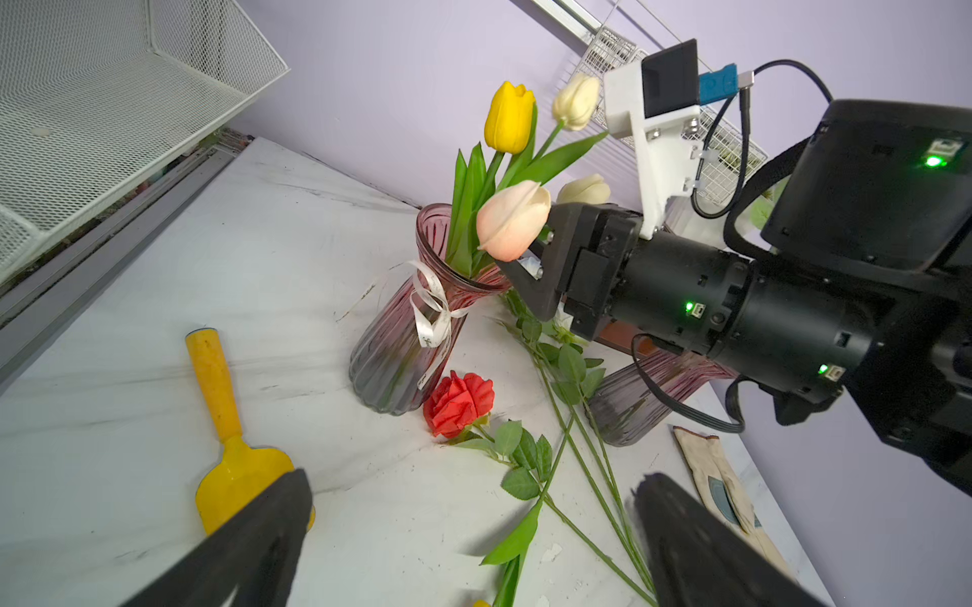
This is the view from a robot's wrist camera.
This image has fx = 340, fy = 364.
The span of the yellow tulip at pixel 511,110 from edge to edge is 3.2 centimeters.
Relative to the camera, the yellow tulip at pixel 511,110 sits at a depth of 24.4 centimeters.
